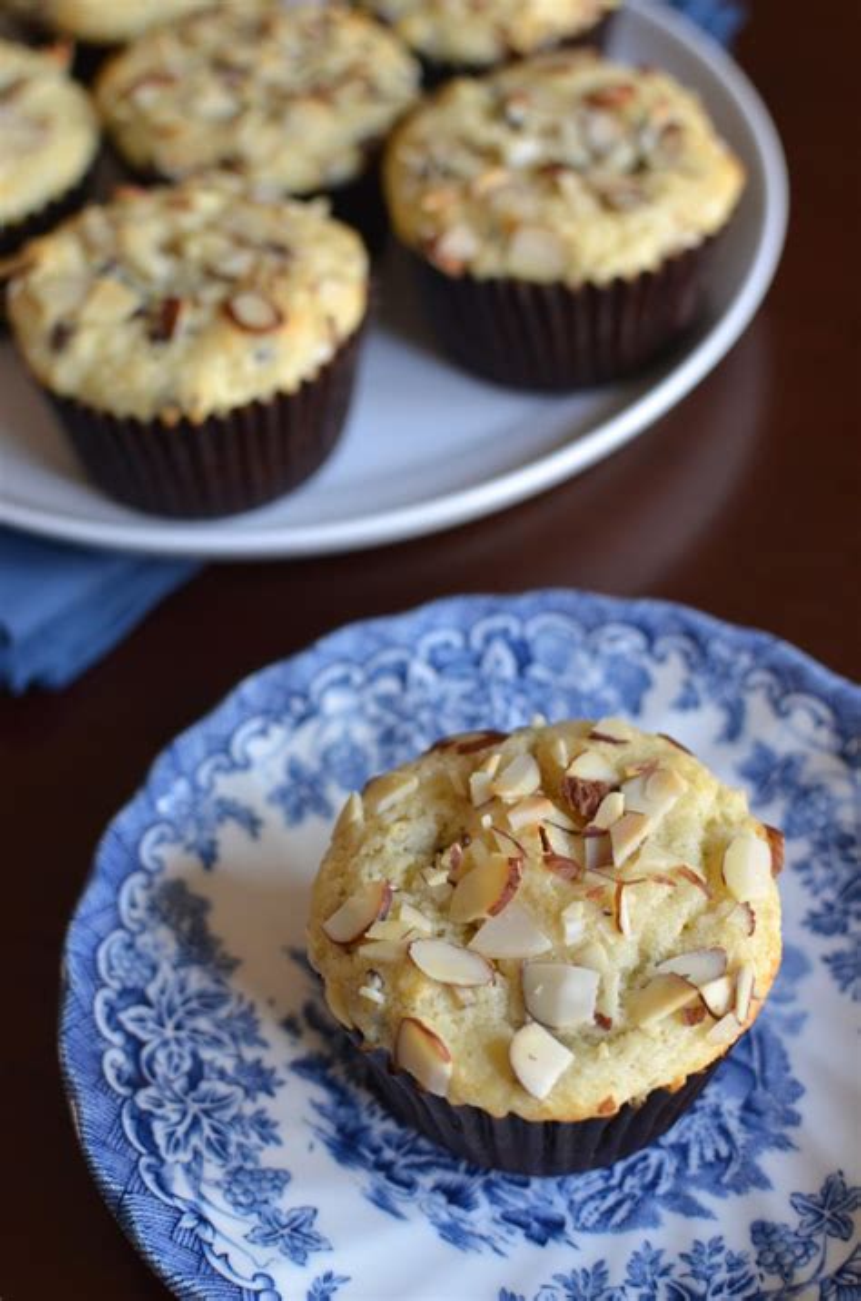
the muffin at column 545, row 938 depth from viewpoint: 36.8 centimeters
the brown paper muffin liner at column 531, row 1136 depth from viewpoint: 36.7 centimeters
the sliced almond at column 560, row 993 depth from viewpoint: 36.1 centimeters
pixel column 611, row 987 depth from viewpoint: 36.5 centimeters
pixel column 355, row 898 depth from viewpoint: 37.9 centimeters
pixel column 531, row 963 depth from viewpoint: 36.6 centimeters
